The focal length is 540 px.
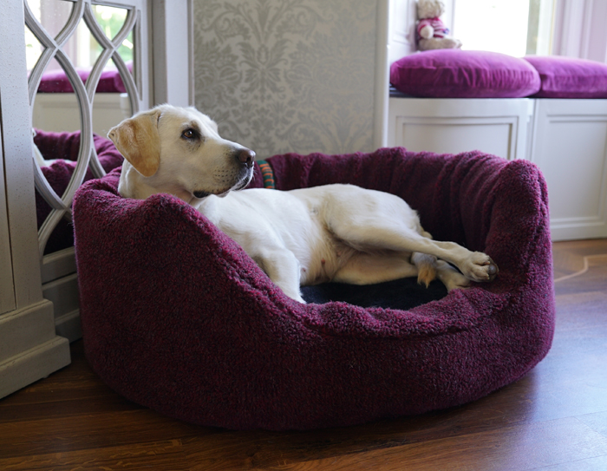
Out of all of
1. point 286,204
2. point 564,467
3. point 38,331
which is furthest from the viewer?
point 286,204

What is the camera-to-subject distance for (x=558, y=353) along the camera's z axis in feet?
6.45

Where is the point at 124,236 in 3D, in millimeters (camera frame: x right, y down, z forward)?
(-488, 2, 1479)

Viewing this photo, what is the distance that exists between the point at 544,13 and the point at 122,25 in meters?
3.60

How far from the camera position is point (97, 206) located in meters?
1.61

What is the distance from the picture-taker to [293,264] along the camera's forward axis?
1.84 meters

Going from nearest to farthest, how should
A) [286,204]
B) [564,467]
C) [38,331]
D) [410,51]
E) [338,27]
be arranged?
[564,467] → [38,331] → [286,204] → [338,27] → [410,51]

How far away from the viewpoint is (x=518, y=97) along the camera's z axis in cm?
319

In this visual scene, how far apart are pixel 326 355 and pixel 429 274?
0.81m

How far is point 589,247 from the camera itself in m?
3.39

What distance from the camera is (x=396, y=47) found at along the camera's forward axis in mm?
3623

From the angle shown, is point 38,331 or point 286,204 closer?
point 38,331

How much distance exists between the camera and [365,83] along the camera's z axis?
2826 mm

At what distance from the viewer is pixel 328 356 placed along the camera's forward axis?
1.42 m

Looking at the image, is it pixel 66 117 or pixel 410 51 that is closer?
pixel 66 117

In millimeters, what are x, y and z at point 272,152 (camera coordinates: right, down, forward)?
(-163, -442, 2877)

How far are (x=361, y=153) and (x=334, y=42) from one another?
0.60 m

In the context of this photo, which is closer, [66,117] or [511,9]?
[66,117]

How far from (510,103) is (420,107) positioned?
0.55 m

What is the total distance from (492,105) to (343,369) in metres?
2.19

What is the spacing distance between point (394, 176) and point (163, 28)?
1.23 m

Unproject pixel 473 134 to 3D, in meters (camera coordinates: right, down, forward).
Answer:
(0.98, -0.58, 3.11)

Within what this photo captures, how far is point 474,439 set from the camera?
1.46 meters
